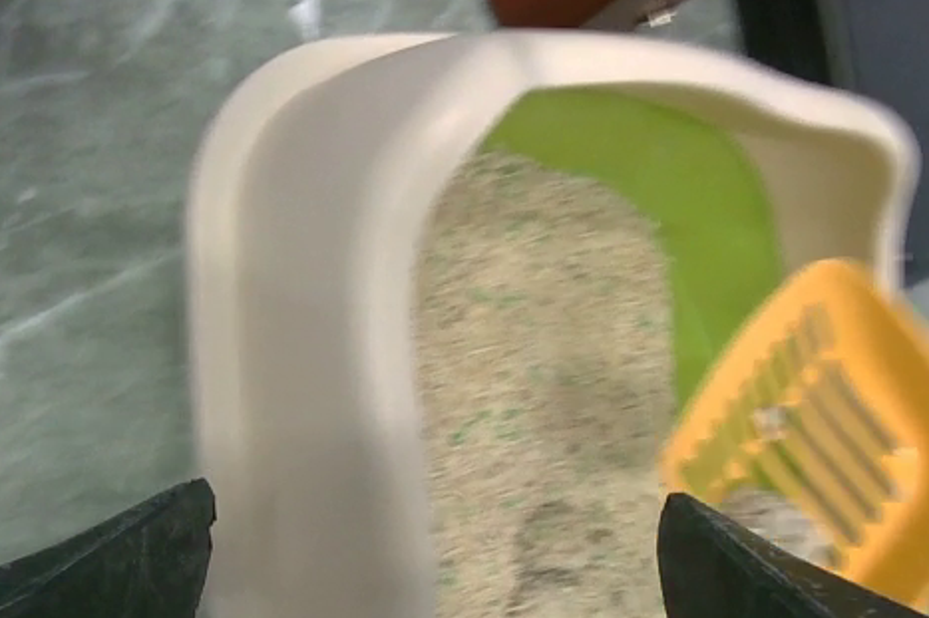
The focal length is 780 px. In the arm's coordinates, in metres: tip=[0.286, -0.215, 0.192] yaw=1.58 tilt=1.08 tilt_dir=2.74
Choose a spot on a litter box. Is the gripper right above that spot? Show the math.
Litter box: at (766, 173)
Spot straight below the gripper: (256, 488)
Offset right in the image: about 0.233 m
Offset up in the image: about 0.141 m
Image right, in the arm's axes = (cos(yaw), sin(yaw)) = (cos(1.58), sin(1.58)) = (-0.009, 1.000)
Image up, in the arm's axes = (-sin(yaw), cos(yaw)) = (-1.000, -0.009)
Move = offset right * image right + offset up * image up = 0.233 * (-0.009, 1.000) + 0.141 * (-1.000, -0.009) = (-0.143, 0.232) m
Goal = tip + move = (0.286, -0.215) + (-0.143, 0.232) = (0.143, 0.017) m
Distance to move = sqrt((-0.143)^2 + 0.232^2) = 0.273 m
Lined up (within 0.02 m)? 0.273 >= 0.02, so no
